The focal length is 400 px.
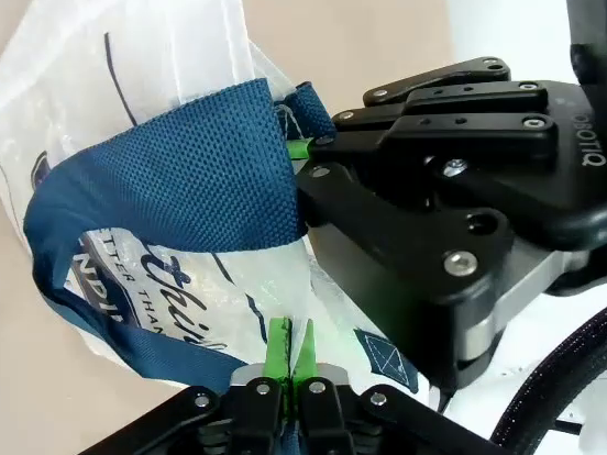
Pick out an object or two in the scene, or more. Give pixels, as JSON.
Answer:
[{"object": "navy strap", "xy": [170, 186]}]

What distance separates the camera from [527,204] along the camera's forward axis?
0.237 ft

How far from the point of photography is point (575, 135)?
8.4 cm

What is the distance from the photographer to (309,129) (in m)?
0.120

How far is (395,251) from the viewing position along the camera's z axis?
0.072 m

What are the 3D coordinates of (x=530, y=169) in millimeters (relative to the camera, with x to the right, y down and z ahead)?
(51, -13, 78)

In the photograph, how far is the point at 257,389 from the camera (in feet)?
0.329

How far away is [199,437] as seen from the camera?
0.091m

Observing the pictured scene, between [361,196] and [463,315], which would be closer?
[463,315]

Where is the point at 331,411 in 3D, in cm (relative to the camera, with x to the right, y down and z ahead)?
(0.7, 4.5, 9.1)

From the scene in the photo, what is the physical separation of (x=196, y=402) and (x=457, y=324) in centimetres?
6.9

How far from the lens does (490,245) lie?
0.067 meters

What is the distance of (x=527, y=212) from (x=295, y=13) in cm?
28.8

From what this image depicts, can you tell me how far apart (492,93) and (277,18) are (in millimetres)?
237

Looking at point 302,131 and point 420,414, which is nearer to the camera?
point 420,414

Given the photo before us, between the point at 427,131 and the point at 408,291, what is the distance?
46 mm

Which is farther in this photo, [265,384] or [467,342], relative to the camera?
[265,384]

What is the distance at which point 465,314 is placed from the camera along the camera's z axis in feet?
0.211
